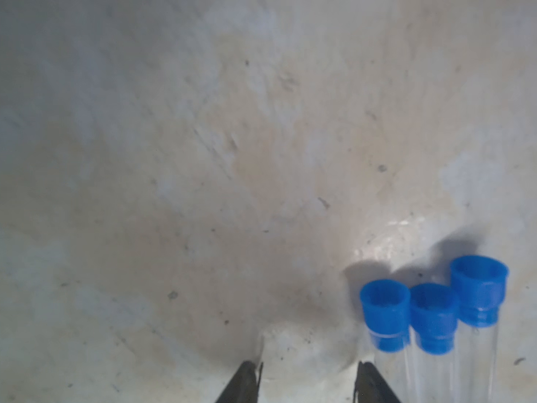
Which way do you shift the gripper sideways to narrow the gap between it and the test tube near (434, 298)?
a) right b) left
a

State whether the fingertips appear to the right or left of the small blue cap near (385, 295) in the image.
a) right b) left
b

What's the vertical direction in the image for the gripper to retreat from the test tube?
a) down b) up
a

